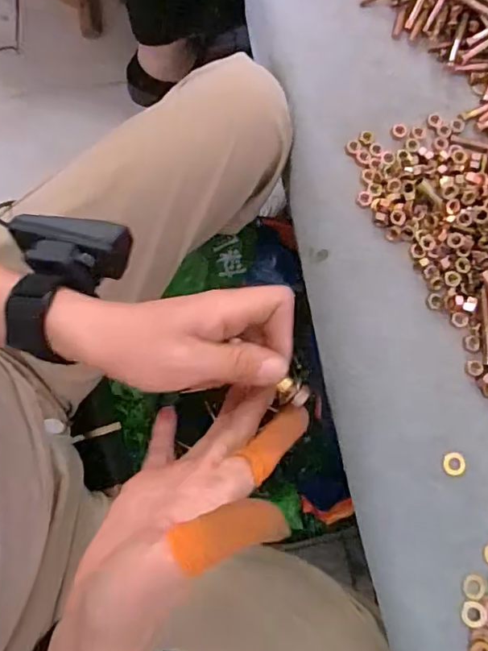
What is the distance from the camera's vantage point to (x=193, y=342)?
0.28 meters

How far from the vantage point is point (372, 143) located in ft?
1.40

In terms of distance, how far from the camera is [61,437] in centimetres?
43.6

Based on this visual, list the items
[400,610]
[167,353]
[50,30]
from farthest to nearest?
[50,30]
[400,610]
[167,353]

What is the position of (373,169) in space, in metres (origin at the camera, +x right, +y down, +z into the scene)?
(0.104, -0.128, 0.421)

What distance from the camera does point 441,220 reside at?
16.18 inches

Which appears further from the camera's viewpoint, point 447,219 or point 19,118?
point 19,118

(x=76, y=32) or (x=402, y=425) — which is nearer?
(x=402, y=425)

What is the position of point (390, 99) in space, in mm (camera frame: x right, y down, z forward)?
(123, -193, 436)

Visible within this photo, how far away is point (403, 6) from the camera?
0.44m

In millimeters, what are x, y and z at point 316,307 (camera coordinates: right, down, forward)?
(57, -17, 419)

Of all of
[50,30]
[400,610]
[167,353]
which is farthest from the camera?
[50,30]

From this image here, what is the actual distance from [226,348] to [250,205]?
21.9 cm

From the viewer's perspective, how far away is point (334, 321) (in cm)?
41.6

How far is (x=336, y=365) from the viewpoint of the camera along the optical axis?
1.353 ft

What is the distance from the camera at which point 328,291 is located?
41.7cm

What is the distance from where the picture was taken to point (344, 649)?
42.1cm

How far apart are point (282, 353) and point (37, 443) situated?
227 millimetres

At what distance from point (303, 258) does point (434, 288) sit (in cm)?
10.5

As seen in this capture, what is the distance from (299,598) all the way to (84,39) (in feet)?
3.00

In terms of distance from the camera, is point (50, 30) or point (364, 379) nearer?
point (364, 379)

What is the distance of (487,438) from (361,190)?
210mm

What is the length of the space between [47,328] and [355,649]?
344 mm
